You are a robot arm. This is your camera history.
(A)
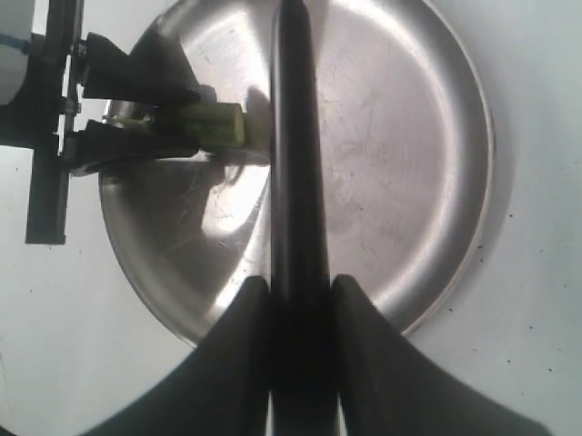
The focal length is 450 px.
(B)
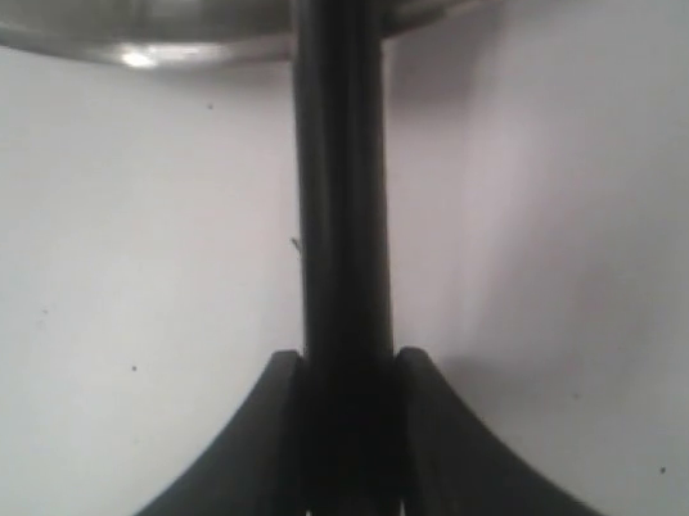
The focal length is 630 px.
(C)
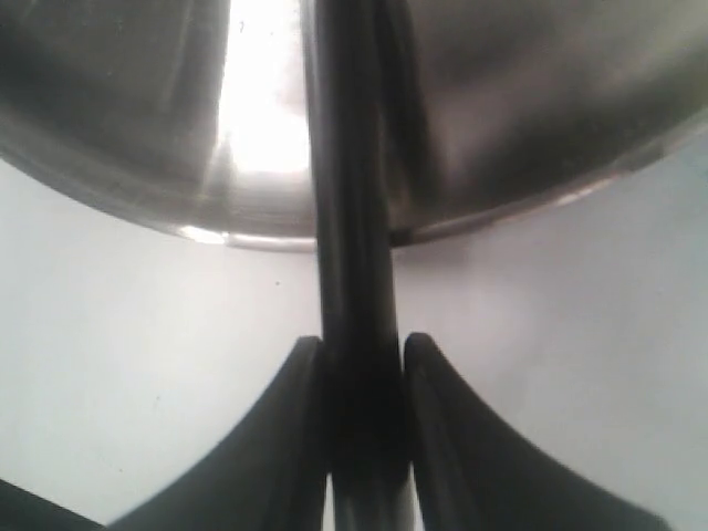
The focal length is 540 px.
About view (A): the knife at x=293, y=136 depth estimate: 12.1 cm
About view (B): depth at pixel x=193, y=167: 13.0 cm
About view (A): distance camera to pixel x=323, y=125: 28.8 cm
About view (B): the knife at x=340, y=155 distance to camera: 10.2 cm
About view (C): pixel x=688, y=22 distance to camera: 10.5 cm
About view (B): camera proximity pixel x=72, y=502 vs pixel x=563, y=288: pixel x=563, y=288
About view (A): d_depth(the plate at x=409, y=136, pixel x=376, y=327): 18.1 cm
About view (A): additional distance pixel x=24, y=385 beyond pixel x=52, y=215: 12.2 cm
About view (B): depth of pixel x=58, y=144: 13.3 cm
